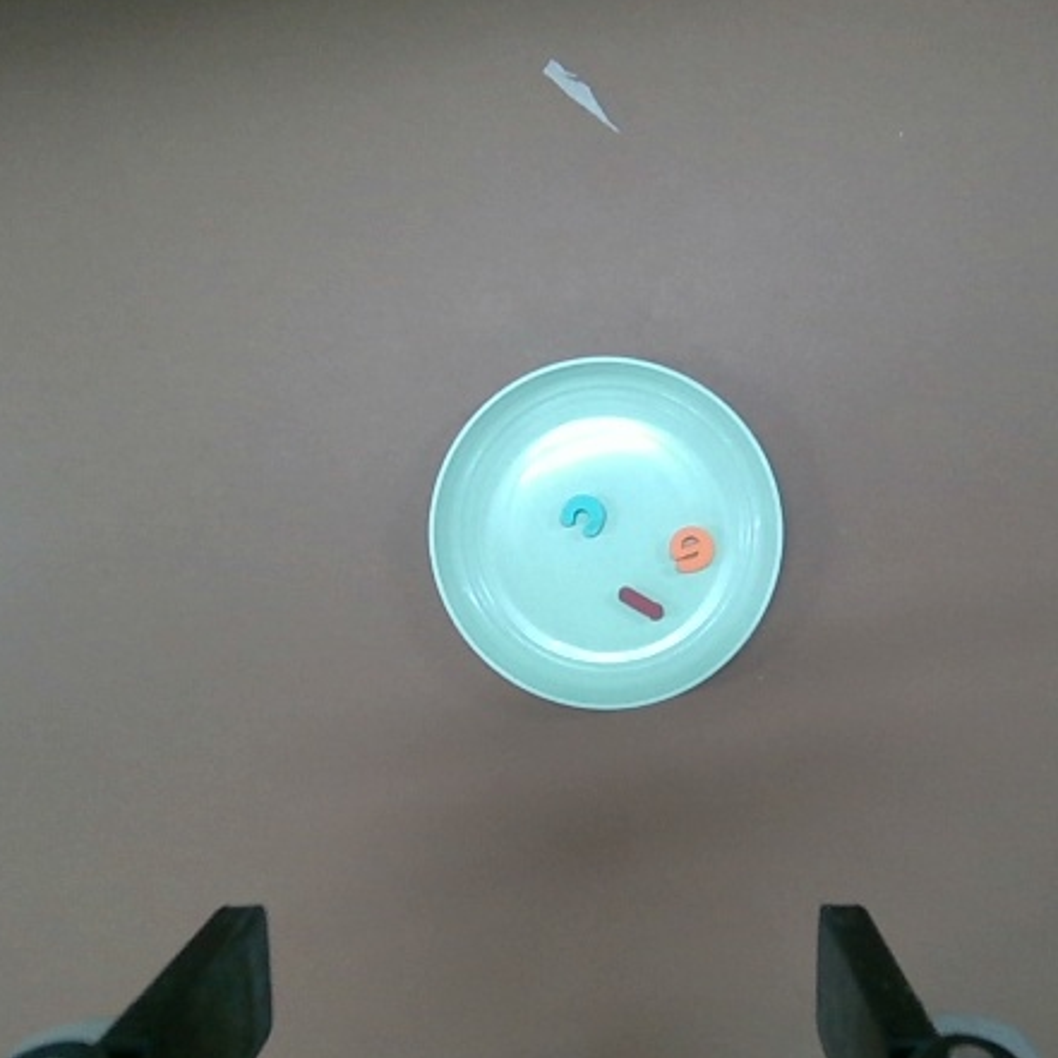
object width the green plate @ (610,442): 19.6 centimeters
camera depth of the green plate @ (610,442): 53.4 centimeters
